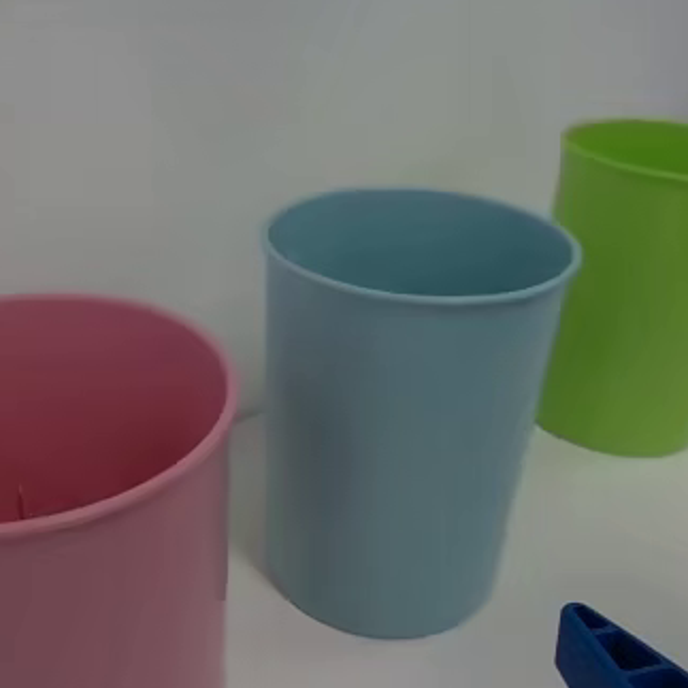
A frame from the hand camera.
| width of the light blue bin at column 403, row 439 in scene | 14.4 centimetres. |
| real distance the light blue bin at column 403, row 439 to the pink bin at column 43, row 654 | 21.6 centimetres. |
| the light blue bin at column 403, row 439 longest visible dimension | 26.9 centimetres. |
